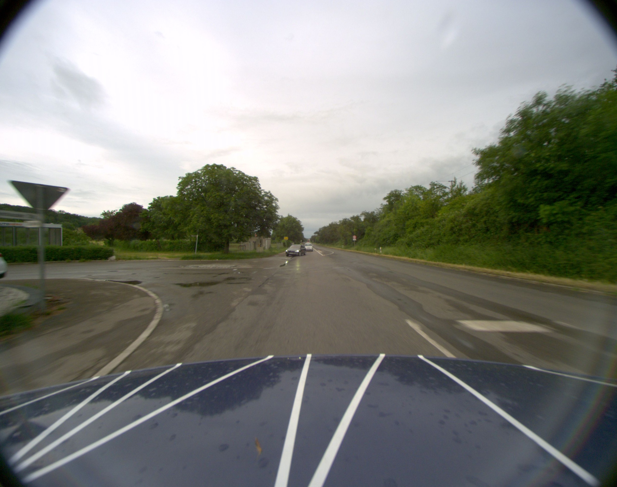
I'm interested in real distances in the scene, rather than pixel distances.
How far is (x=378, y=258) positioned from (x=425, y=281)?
1624 cm

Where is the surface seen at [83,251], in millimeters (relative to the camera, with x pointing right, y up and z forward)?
(-17405, -469, 16650)

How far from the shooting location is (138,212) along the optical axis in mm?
42680

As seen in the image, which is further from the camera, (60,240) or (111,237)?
(111,237)

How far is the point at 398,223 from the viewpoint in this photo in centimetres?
3145

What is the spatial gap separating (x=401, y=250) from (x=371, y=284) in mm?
18354

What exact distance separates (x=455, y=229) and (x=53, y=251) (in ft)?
103

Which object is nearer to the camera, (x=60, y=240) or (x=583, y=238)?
(x=583, y=238)

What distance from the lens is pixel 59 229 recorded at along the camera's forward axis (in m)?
20.7

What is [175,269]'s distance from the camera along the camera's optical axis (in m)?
13.8

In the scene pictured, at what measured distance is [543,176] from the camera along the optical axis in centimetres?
1003

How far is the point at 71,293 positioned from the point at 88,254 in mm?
13098

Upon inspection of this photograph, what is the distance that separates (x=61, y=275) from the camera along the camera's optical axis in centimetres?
1176

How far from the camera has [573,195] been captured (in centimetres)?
1055

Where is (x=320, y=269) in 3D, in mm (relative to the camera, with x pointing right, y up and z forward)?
(715, -1516, 13720)

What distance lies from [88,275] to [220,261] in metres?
9.40

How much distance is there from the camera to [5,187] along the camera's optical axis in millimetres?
4414

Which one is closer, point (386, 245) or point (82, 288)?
point (82, 288)

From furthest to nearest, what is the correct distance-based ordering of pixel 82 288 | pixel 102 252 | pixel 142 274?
pixel 102 252 → pixel 142 274 → pixel 82 288

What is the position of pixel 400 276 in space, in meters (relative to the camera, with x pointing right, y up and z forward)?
(4.47, -1.52, 10.69)

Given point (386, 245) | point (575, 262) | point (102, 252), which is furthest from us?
point (386, 245)

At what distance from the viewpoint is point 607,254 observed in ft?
27.5

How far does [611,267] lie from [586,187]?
12.4 ft
